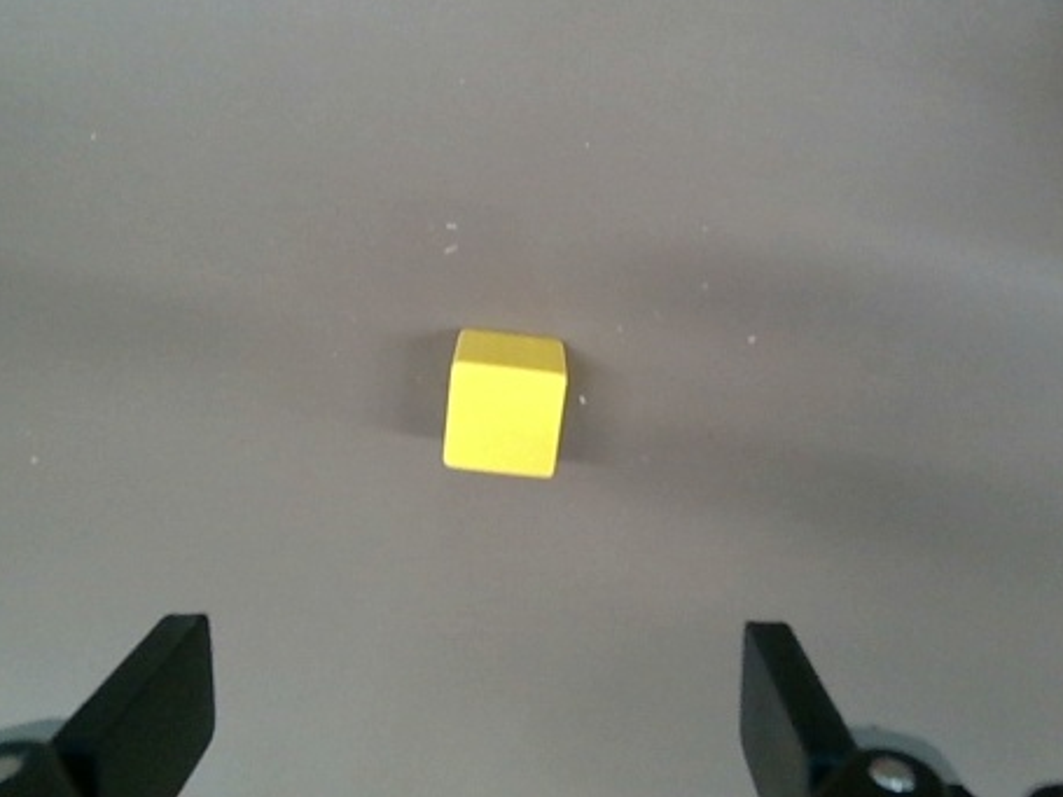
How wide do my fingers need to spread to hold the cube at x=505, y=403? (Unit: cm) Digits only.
4.8
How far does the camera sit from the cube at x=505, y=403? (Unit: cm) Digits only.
39.0
